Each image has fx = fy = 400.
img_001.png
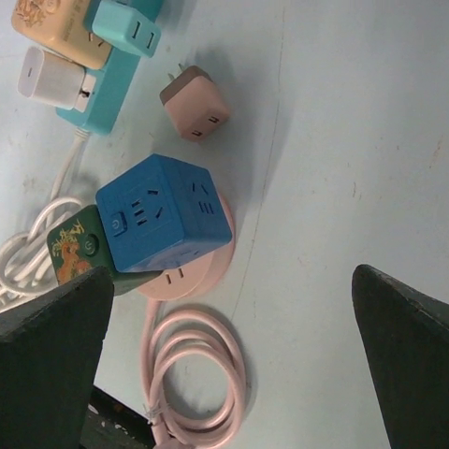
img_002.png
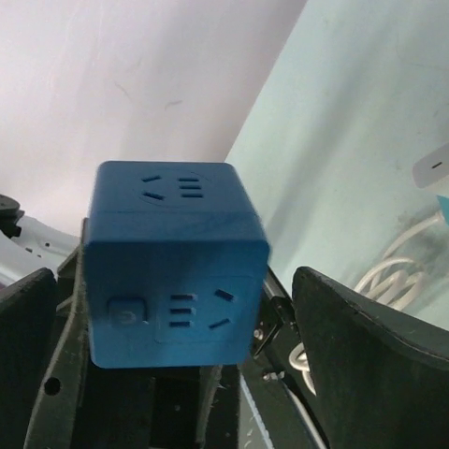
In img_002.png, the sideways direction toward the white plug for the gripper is right.
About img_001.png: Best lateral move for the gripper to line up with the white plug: left.
